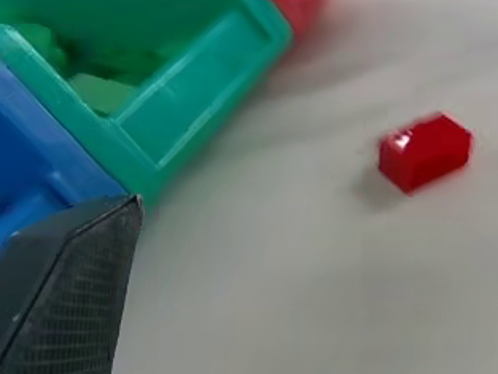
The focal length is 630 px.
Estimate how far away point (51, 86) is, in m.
0.17
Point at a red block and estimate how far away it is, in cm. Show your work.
Position in the image: (430, 148)
Endpoints: (382, 172), (465, 131)
Size in the image = √((465 − 382)² + (172 − 131)²) = 93 px
True size ≈ 3.6 cm
Depth = focal length × true size / size in the image = 630 × 3.6 / 93 = 24.4 cm
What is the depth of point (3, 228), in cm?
16.0
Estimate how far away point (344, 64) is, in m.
0.31
